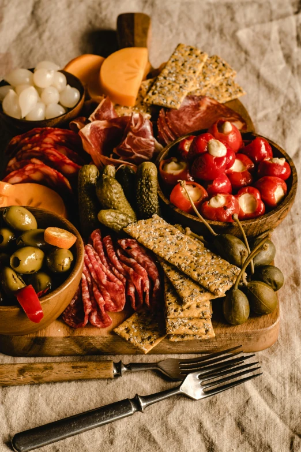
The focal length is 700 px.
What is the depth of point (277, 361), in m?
0.52
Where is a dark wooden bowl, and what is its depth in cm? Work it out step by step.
Position in the image: (222, 226)
Opposite edges: (159, 197), (293, 201)
Size in the image = √((293 - 159)² + (201 - 197)²) = 134 px
Actual size ≈ 10.6 cm
Distance from the camera = focal length × actual size / size in the image = 700 × 10.6 / 134 = 55.4 cm
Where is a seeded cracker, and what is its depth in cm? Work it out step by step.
Position in the image: (185, 254)
Opposite edges: (132, 223), (232, 284)
Size in the image = √((232 - 132)² + (284 - 223)²) = 117 px
Actual size ≈ 8.9 cm
Distance from the camera = focal length × actual size / size in the image = 700 × 8.9 / 117 = 53.2 cm
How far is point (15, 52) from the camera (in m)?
0.80
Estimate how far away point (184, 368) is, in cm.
50.1
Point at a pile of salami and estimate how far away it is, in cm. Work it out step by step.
Position in the image: (112, 281)
Opposite edges: (70, 325), (145, 249)
Size in the image = √((145 - 70)² + (325 - 249)²) = 107 px
Actual size ≈ 8.1 cm
Distance from the camera = focal length × actual size / size in the image = 700 × 8.1 / 107 = 53.0 cm
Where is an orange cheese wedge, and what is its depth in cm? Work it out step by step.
Position in the image: (124, 74)
Opposite edges: (113, 101), (134, 47)
Size in the image = √((134 - 113)² + (101 - 47)²) = 58 px
Actual size ≈ 5.6 cm
Distance from the camera = focal length × actual size / size in the image = 700 × 5.6 / 58 = 67.6 cm
